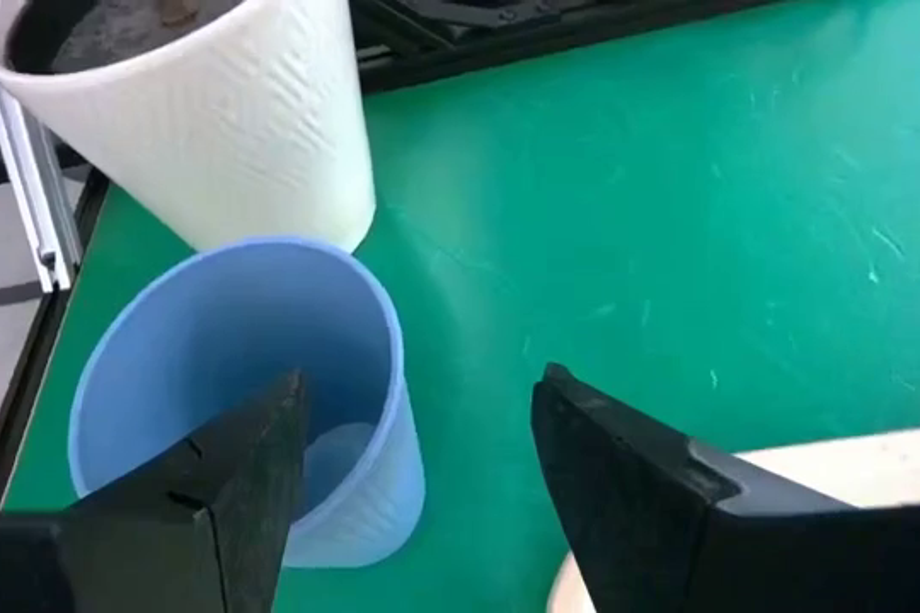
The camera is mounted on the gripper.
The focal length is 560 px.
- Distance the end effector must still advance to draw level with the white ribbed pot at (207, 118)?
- roughly 9.1 cm
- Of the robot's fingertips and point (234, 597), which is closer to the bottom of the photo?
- point (234, 597)
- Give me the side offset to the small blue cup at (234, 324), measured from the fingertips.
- left: 5.3 cm
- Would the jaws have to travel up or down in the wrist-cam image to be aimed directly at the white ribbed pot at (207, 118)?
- up
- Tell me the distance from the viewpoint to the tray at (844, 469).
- roughly 16.4 cm
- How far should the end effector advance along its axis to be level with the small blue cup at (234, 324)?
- roughly 5.4 cm
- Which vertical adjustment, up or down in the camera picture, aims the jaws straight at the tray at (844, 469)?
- down
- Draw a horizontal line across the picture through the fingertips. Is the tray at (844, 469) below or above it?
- below
